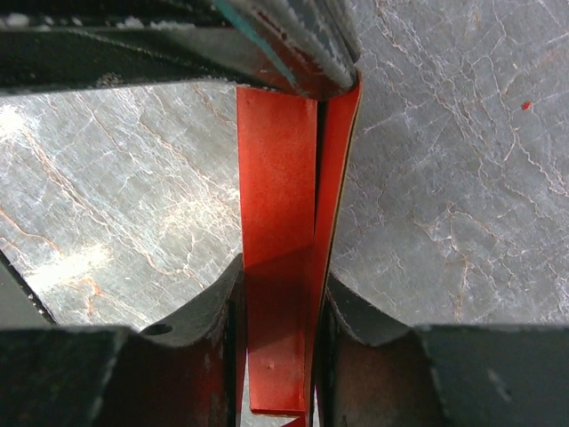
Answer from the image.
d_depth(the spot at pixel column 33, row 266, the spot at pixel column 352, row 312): 130 millimeters
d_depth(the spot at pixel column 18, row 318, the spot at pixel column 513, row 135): 52 millimeters
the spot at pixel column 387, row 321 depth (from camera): 76 millimeters
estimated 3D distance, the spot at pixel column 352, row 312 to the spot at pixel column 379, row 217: 117 millimeters
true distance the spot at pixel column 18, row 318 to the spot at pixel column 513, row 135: 313 millimeters
